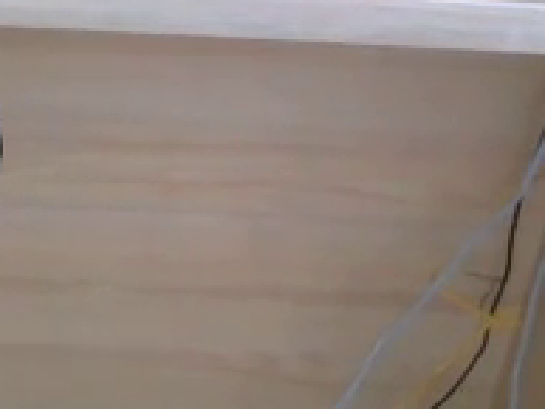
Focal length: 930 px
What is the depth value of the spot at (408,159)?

The camera is 0.893 meters from the spot at (408,159).

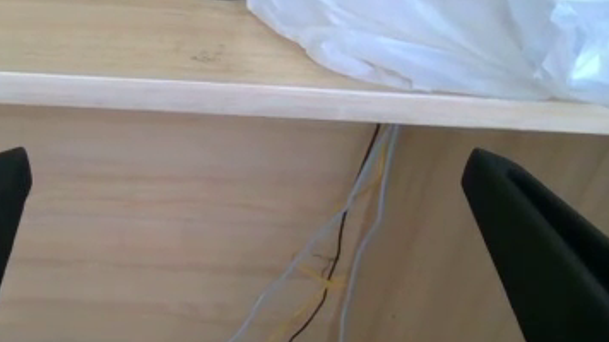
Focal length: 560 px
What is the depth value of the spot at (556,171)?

The camera is 0.526 meters from the spot at (556,171).

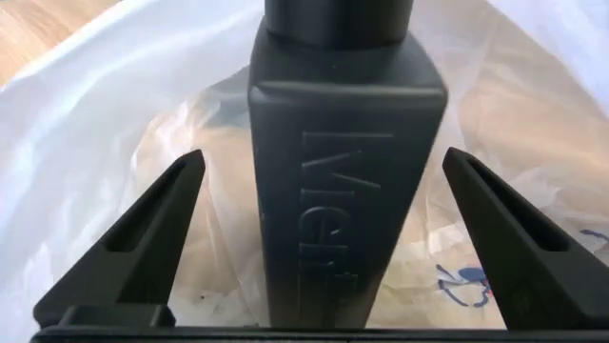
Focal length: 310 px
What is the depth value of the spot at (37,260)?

The camera is 0.154 meters from the spot at (37,260).

